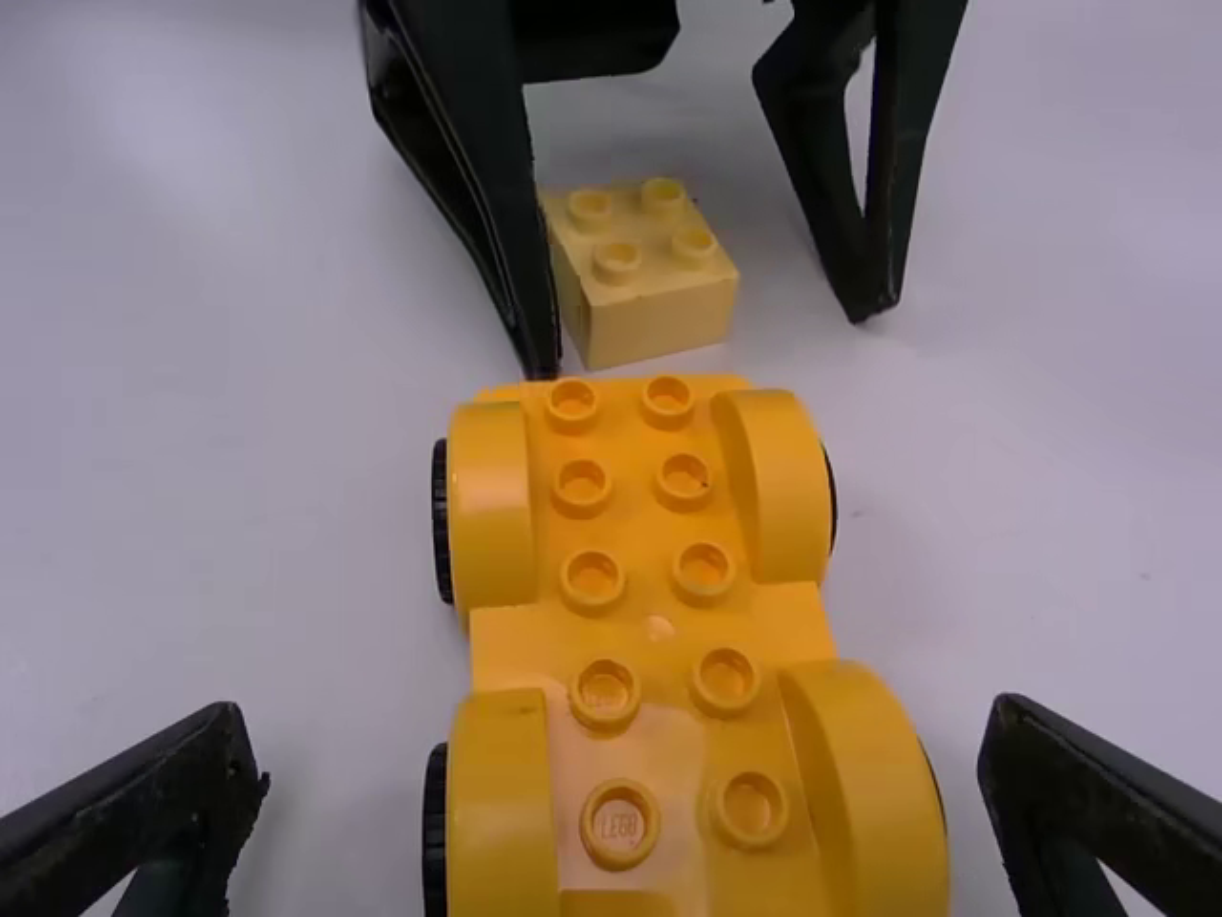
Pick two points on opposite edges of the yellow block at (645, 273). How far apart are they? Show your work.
Real span: about 3.8 cm
Endpoints: (631, 185), (659, 354)
Apparent span = sqrt((659 - 631)^2 + (354 - 185)^2) = 171 px
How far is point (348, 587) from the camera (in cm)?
12.7
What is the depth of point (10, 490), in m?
0.133
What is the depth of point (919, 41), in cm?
14.1
